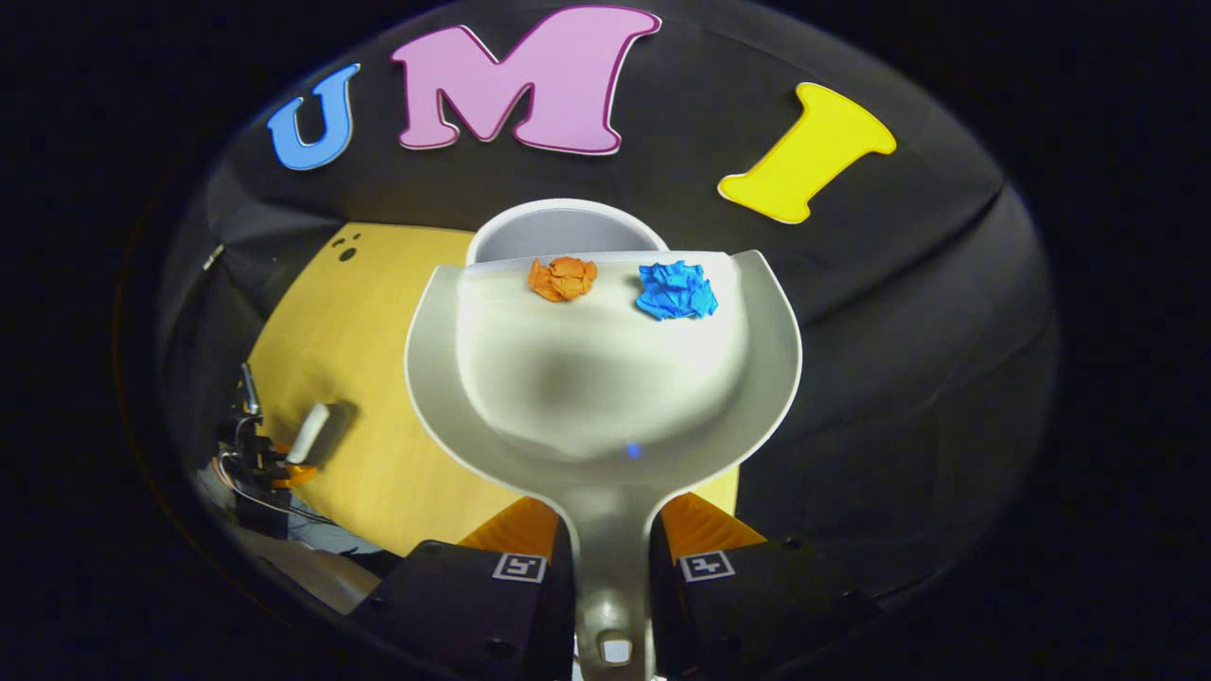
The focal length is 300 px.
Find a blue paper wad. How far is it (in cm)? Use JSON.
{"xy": [675, 289], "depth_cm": 17.1}
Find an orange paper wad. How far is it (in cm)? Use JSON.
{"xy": [565, 277], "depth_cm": 17.8}
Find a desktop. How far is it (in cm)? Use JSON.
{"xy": [378, 378], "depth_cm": 40.3}
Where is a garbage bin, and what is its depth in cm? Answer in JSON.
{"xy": [558, 227], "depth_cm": 38.2}
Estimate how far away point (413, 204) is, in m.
0.49
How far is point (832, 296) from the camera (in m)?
0.52
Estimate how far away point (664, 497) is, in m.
0.11
